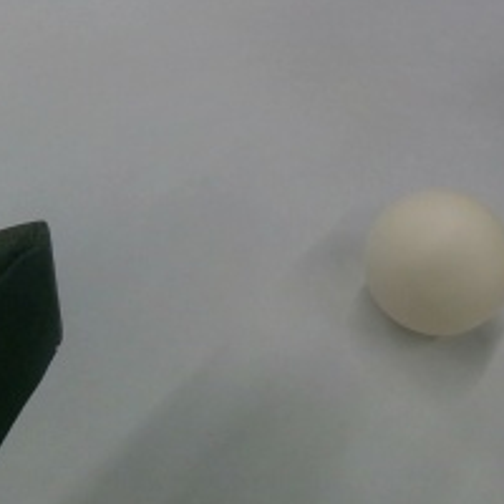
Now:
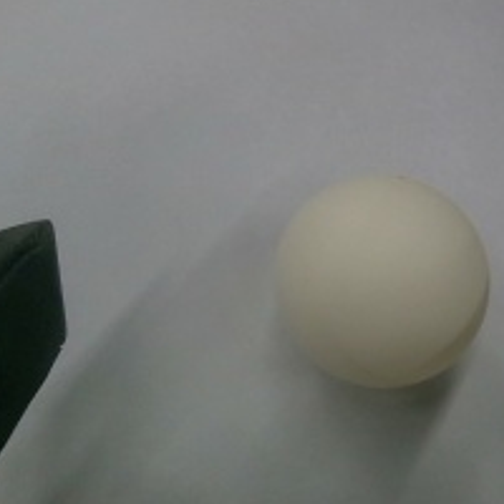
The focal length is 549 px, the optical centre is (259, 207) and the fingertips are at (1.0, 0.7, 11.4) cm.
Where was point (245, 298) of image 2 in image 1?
[333, 285]
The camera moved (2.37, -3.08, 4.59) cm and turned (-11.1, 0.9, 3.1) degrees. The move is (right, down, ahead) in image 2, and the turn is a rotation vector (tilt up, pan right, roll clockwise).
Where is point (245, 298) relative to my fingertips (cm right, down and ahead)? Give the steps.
In image 1: (333, 285)
Lens distortion: small
With the camera's turn undone = (333, 285) rotated by (11.1, -0.9, -3.1) degrees = (325, 174)
Disparity in y = 174 − 298 = -124 px
Pixels from centre = 174 − 207 = -33 px
Depth = (focal length × move down − pixels from centre × move ahead) ÷ disparity = (549 × (-3.08) − (-33) × 4.59) ÷ (-124) = (-1690.92 − (-151.47)) ÷ (-124) = -1539.45 ÷ (-124) = 12.4 cm
Right of the camera = (x − centre x) × depth ÷ focal length = (245 − 259) × 12.4 ÷ 549 = -0.3 cm
Down from the camera = (y − centre y) × depth ÷ focal length = (298 − 207) × 12.4 ÷ 549 = 2.1 cm
Offset = (right, down, depth) − fingertips = (-0.3, 2.1, 12.4) − (1.0, 0.7, 11.4) = (-1.3, 1.4, 1.0) cm
Is that point where the fingertips would close? maybe
